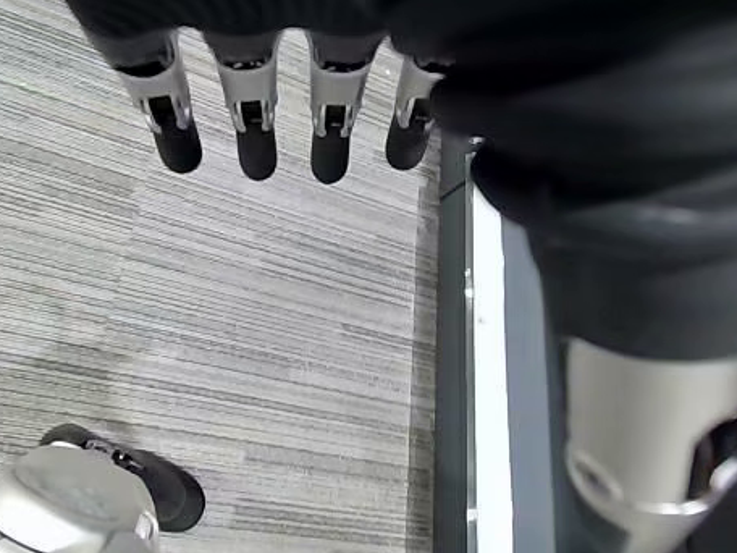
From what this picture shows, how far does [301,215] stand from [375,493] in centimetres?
39.3

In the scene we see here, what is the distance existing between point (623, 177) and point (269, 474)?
62.5cm

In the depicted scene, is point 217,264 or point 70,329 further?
point 217,264

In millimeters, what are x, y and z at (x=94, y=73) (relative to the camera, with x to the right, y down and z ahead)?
(-363, -269, 652)

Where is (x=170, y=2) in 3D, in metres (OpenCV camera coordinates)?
(-0.029, -0.039, 0.072)

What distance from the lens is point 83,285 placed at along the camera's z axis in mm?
570

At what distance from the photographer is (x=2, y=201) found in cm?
55.7

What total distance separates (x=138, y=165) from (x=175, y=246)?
0.118m

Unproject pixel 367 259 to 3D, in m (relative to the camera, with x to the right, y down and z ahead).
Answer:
(-0.002, -0.026, 0.764)

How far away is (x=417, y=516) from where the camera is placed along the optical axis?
67.9cm

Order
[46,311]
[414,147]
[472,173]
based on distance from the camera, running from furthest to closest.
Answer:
[46,311], [414,147], [472,173]

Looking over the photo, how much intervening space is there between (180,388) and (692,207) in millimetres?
610

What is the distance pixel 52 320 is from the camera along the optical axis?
0.545m

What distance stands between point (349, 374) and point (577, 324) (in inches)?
25.35

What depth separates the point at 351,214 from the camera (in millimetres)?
775

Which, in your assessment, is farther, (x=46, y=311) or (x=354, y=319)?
(x=354, y=319)

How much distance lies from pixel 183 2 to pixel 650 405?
81 mm

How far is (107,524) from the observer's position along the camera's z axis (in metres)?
0.223

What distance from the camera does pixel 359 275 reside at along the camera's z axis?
748 millimetres

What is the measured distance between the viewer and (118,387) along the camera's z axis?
1.825 feet

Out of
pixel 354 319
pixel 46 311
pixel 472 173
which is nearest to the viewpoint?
pixel 472 173

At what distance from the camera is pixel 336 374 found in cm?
68.5
